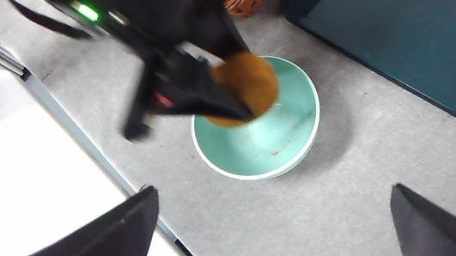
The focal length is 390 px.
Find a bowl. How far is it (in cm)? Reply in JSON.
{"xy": [264, 148], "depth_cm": 38.9}
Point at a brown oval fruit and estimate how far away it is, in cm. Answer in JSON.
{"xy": [247, 76], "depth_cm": 28.3}
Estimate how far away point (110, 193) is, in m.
0.407
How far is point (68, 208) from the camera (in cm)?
41.1
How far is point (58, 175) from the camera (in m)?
0.431
